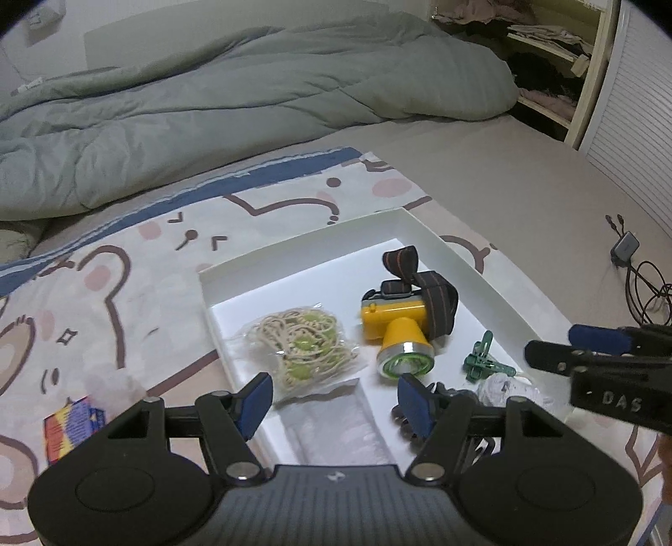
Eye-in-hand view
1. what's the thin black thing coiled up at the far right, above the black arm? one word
Cable
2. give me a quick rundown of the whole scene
A white tray sits on a cartoon-print blanket on a bed, holding a yellow headlamp, a bag of string-like material, a clear plastic bag and a few small items. A grey duvet is bunched up behind it, with shelves of folded fabric at the top right. A black gripper with blue tips is in the foreground, and part of another black device shows at the right edge.
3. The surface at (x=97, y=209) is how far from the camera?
480 mm
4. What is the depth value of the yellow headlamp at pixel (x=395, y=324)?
282 mm
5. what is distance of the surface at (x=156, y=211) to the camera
417 mm
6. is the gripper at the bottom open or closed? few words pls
Open, jaws apart
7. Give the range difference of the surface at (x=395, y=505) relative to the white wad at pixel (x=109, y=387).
-169 mm
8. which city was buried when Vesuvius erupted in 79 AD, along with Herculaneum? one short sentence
Pompeii was buried in that eruption.
